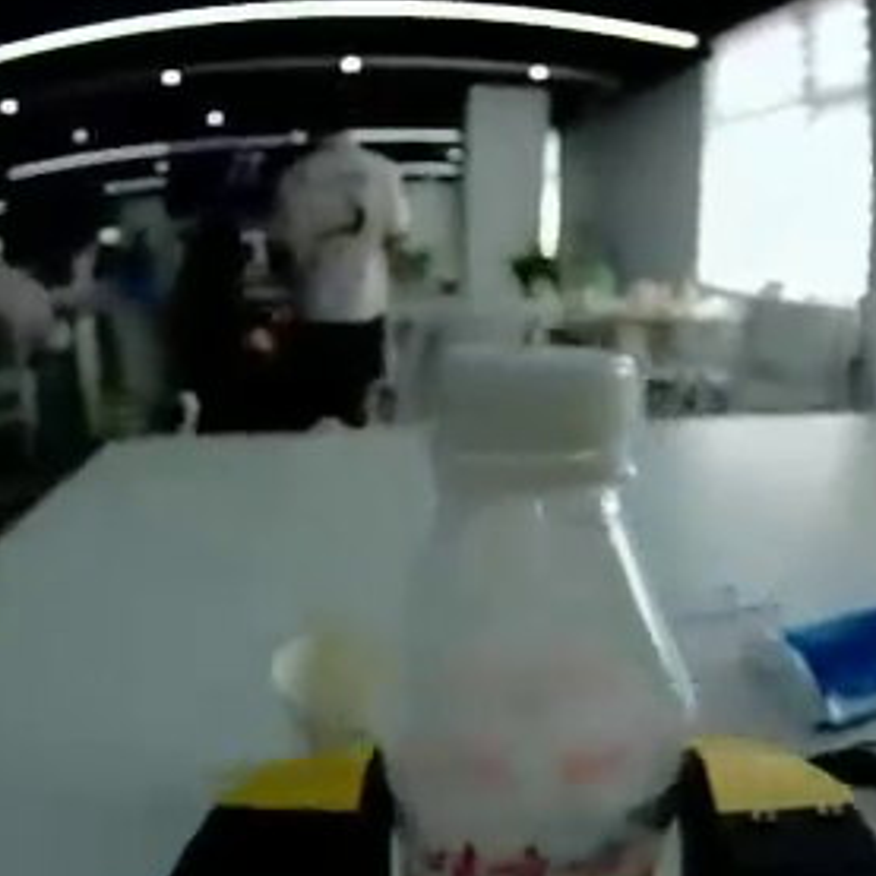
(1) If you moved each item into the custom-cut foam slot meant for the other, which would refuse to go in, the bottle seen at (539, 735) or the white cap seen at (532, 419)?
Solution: the bottle
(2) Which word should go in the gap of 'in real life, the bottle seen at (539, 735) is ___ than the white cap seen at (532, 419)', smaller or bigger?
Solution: bigger
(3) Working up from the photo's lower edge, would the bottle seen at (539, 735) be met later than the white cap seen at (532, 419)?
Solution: no
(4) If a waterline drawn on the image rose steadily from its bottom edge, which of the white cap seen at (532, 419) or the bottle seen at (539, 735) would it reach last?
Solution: the white cap
